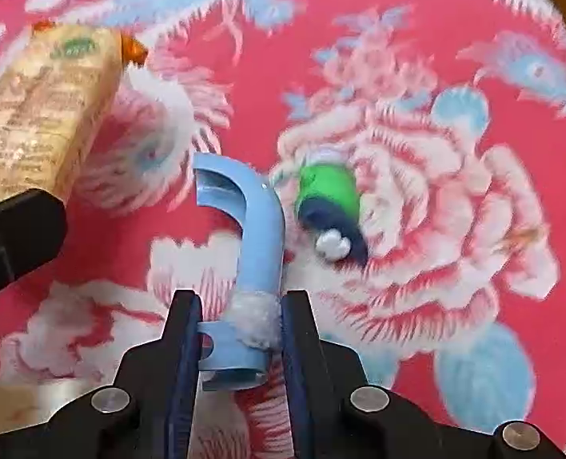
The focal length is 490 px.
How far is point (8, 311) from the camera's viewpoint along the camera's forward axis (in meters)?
0.15

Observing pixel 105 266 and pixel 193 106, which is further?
pixel 193 106

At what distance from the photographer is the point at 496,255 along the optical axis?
162 millimetres

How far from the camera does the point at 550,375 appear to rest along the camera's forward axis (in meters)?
0.13

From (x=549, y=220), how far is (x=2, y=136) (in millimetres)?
190

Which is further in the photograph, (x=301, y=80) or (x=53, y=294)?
(x=301, y=80)

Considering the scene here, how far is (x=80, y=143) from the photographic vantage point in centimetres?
13.3

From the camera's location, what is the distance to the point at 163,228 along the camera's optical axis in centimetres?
17.5

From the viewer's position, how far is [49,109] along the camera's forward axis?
0.13m

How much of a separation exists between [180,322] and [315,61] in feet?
0.57

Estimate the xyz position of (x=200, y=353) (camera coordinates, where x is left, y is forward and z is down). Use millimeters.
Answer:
(18, 107, 28)

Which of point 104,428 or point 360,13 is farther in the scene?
point 360,13

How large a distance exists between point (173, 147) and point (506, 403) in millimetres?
159

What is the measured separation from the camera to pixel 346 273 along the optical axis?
161mm

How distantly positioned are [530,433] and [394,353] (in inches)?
2.86

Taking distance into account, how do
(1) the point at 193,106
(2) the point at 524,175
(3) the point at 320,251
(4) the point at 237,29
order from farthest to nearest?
(4) the point at 237,29 > (1) the point at 193,106 > (2) the point at 524,175 > (3) the point at 320,251

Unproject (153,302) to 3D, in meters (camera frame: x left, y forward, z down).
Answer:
(0.042, 0.156, 0.024)

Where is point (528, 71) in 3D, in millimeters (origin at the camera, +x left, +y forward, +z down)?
(-132, 230, -80)

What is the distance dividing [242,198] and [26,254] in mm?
74

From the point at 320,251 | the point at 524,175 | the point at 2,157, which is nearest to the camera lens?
the point at 2,157

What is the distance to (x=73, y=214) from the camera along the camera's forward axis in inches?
7.12

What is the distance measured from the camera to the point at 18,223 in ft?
0.34

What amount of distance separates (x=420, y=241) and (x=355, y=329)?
1.62 inches
